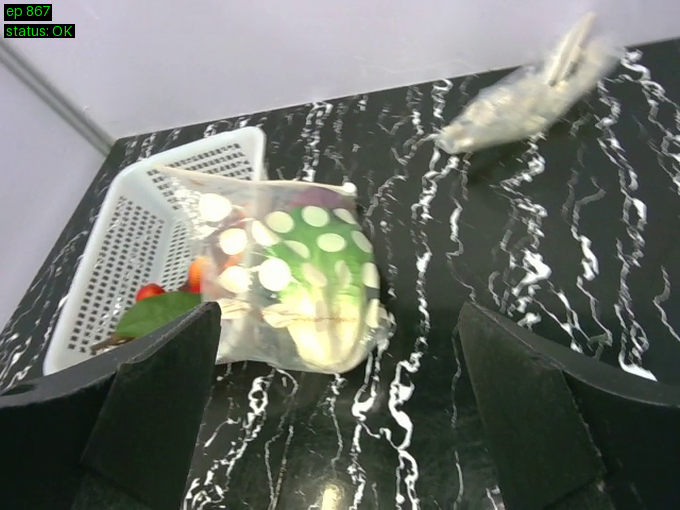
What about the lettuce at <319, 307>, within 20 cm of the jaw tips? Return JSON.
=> {"result": false}
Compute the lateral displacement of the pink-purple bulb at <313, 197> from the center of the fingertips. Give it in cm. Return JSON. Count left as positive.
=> {"left_cm": 3.2}
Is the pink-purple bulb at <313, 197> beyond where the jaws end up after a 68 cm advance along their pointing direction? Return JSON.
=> {"result": false}
